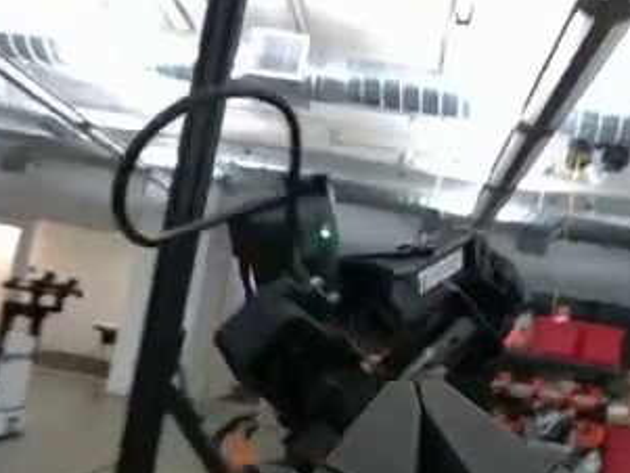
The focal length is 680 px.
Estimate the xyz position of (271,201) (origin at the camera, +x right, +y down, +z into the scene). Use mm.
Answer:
(-26, -20, 410)

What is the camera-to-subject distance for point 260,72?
3864 mm

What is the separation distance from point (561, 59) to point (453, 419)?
2.63 meters

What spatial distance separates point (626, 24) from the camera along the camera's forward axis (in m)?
2.13

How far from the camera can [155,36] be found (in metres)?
4.00

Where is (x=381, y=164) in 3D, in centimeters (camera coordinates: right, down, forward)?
(46.8, -48.8, 471.0)

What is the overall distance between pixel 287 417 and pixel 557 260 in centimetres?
450.7

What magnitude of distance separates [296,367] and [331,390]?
23mm

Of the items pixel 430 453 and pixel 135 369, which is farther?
pixel 135 369

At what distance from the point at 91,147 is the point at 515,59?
3072mm

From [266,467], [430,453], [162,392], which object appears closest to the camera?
[430,453]

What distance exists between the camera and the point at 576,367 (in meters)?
2.13

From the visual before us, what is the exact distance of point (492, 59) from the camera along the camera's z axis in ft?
12.08

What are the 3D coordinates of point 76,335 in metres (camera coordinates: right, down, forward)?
(-1.692, 0.715, 4.844)

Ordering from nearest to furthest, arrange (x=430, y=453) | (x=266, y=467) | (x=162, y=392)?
(x=430, y=453) → (x=266, y=467) → (x=162, y=392)

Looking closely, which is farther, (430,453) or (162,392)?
(162,392)

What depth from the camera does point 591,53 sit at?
2.32 m

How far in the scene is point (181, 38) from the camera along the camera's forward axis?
13.031 feet

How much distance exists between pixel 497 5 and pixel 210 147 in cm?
294.7

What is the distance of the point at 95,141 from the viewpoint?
5028 mm

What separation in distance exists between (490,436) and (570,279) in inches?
186.82

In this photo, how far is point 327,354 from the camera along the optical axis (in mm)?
362
